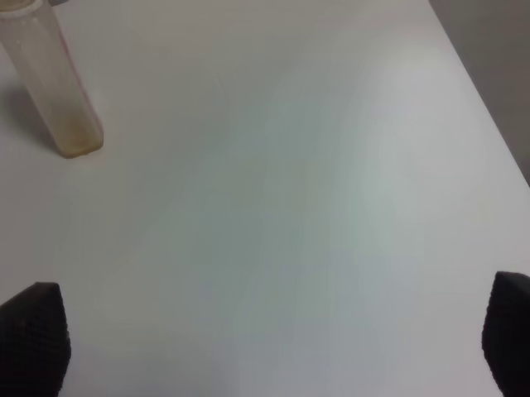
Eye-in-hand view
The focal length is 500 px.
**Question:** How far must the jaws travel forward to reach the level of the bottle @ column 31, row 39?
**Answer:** 0.283 m more.

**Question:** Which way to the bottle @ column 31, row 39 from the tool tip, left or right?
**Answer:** Left, I think.

